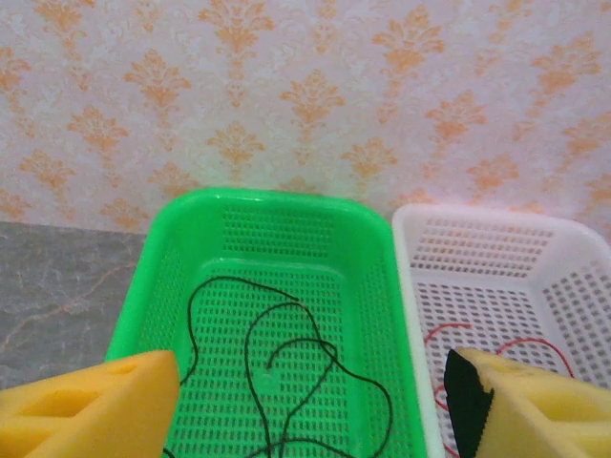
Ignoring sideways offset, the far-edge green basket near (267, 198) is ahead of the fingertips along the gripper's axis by 0.337 m.
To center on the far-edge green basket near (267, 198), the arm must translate left.
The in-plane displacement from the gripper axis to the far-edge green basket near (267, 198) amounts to 0.045 m to the left and 0.085 m down.
